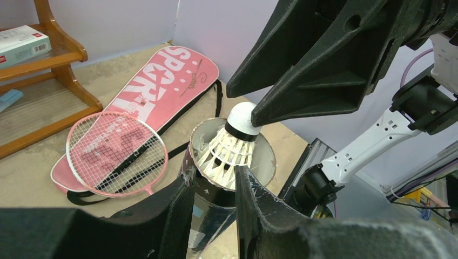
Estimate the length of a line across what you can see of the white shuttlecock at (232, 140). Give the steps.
Actual size ~ 2.9 cm
Opposite edges: (217, 131), (252, 154)
Size in pixels = sqrt((252 - 217)**2 + (154 - 131)**2) = 42 px
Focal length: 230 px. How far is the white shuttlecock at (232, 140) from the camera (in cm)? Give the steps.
Depth = focal length * actual size / size in pixels = 230 * 2.9 / 42 = 15.9 cm
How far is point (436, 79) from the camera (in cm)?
38.1
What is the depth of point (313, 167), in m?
0.549
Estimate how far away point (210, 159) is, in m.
0.156
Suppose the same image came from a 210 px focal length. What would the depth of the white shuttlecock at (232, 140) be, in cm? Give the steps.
Depth = focal length * actual size / size in pixels = 210 * 2.9 / 42 = 14.5 cm
